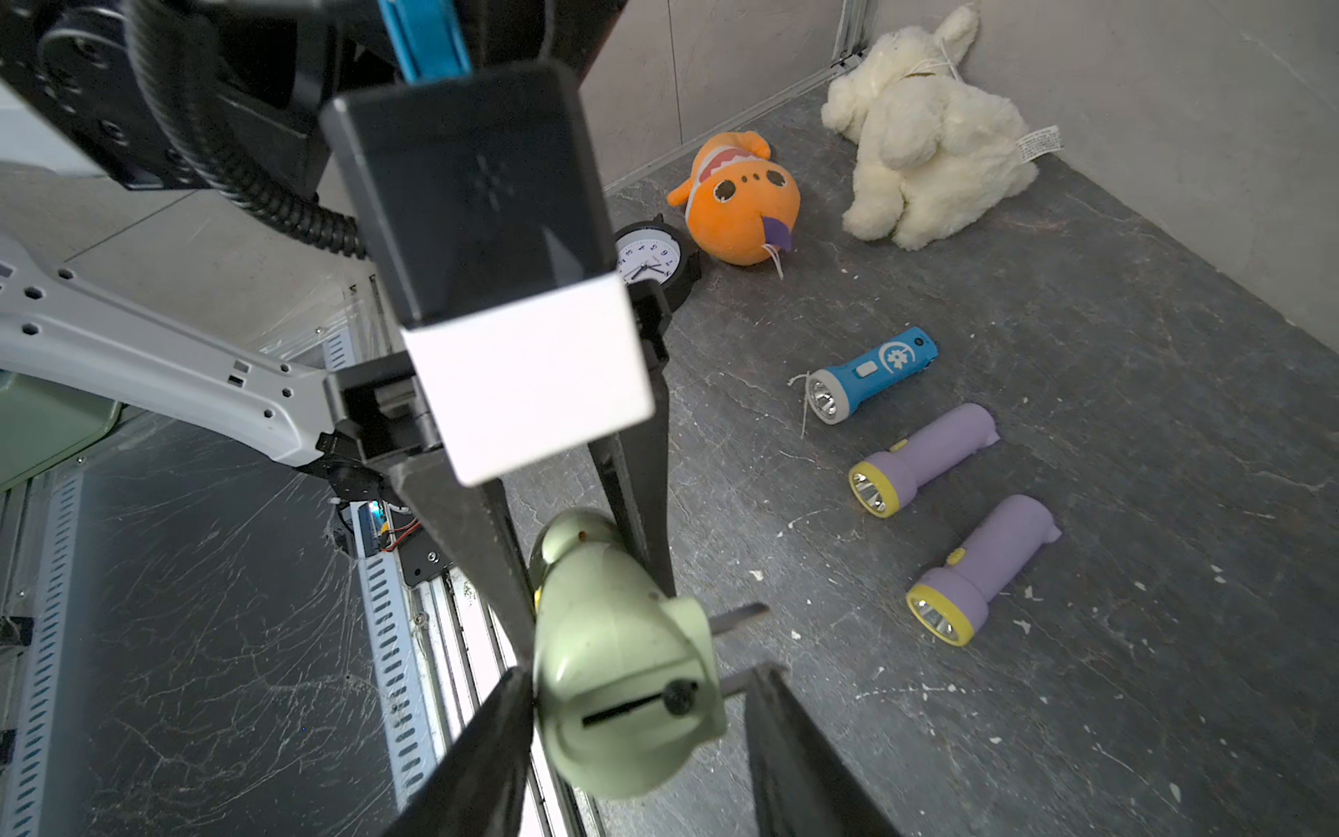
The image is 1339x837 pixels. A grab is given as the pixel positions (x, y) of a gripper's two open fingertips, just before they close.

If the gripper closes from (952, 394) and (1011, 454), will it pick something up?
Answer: No

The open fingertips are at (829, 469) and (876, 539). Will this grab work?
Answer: No

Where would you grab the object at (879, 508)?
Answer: [[896, 434], [943, 490]]

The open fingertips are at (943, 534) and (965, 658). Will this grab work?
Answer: Yes

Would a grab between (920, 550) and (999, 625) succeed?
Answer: Yes

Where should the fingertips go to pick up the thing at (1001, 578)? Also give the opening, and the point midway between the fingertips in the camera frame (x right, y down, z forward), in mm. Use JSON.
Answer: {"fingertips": [[943, 536], [1011, 597]], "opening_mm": 58, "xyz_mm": [261, 108, 369]}

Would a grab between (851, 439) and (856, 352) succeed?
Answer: Yes

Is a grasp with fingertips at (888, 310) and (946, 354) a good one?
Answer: No

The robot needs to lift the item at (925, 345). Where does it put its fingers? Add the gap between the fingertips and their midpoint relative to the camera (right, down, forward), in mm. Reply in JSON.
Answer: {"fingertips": [[848, 351], [891, 416]], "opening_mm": 73, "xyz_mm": [213, -33, 444]}

